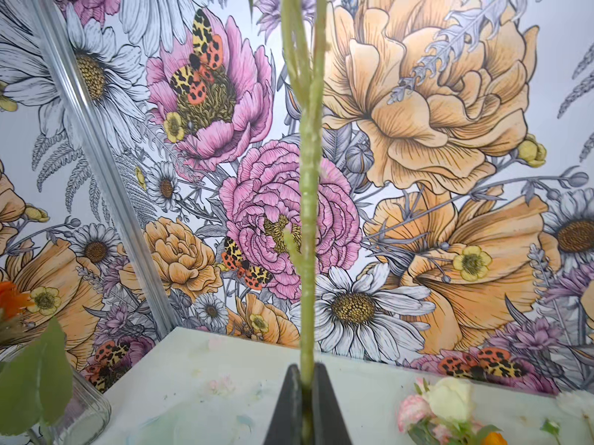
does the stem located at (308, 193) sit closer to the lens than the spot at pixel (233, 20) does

yes

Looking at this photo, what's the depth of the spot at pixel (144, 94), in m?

Somewhere near 0.599 m.

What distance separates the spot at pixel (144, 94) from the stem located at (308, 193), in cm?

Roughly 67.7 cm.

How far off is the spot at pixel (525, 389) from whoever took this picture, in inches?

Maybe 18.4 in.

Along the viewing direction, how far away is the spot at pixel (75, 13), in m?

It's roughly 0.596 m from the lens.

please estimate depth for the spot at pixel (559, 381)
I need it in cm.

About 43.9 cm.

